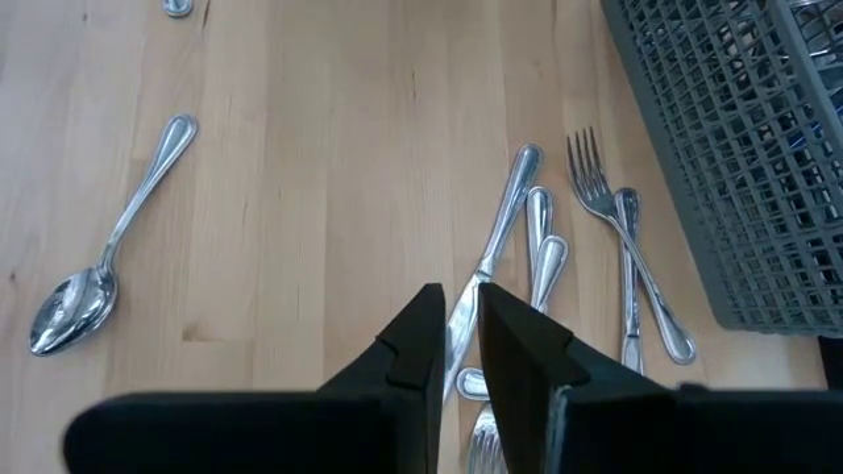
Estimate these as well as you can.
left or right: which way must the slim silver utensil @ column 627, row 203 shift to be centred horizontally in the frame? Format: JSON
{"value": "left"}

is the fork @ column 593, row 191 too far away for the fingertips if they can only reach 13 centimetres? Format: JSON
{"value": true}

